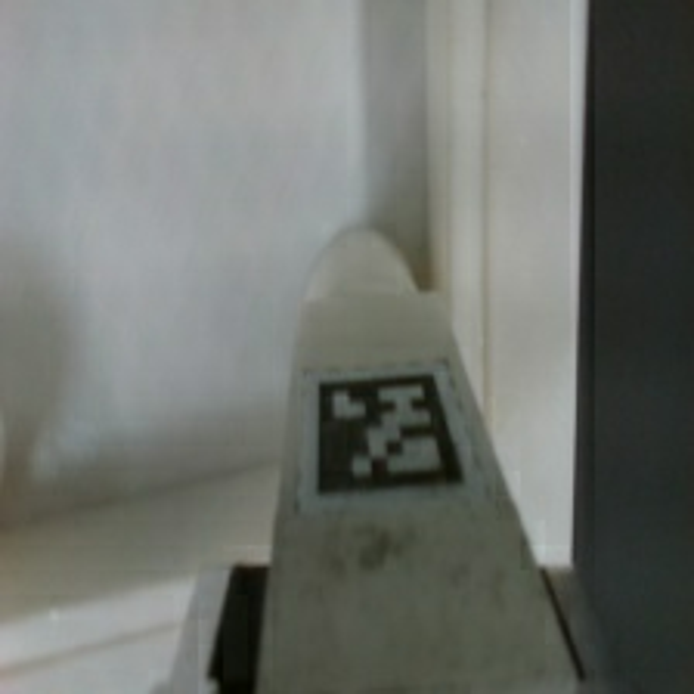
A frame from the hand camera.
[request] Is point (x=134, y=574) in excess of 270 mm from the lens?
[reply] no
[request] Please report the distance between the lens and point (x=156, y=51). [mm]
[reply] Estimated at 116 mm.
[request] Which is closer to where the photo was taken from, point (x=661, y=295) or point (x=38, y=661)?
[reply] Looks like point (x=38, y=661).
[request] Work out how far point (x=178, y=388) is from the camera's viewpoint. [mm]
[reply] It's roughly 132 mm from the lens.
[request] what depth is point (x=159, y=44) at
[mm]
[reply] I'd say 116 mm.
